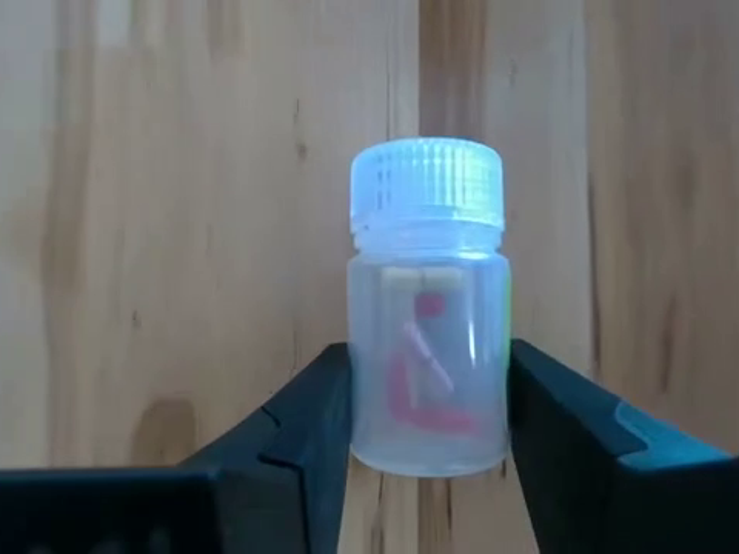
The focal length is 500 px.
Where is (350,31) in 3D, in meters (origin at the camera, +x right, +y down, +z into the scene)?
(-0.005, -0.066, 0.133)

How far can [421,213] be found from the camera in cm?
9.1

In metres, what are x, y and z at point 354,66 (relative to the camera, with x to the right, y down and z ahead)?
(-0.004, -0.056, 0.133)

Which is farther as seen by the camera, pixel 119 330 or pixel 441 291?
pixel 119 330

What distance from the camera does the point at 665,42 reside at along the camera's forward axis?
0.425ft

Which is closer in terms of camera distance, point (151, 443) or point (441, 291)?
point (441, 291)

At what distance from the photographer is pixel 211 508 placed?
0.118 ft

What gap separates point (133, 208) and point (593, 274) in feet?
0.398

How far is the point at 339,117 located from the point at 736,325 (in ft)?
0.379

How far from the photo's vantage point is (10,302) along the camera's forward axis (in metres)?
0.132

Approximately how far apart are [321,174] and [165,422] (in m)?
0.075

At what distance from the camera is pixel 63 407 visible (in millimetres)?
130

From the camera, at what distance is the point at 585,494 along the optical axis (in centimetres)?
6.6

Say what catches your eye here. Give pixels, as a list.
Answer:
- clear bottle [428,308]

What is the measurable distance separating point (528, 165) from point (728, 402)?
0.259 ft

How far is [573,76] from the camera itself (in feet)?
0.427

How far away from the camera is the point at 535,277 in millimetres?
127
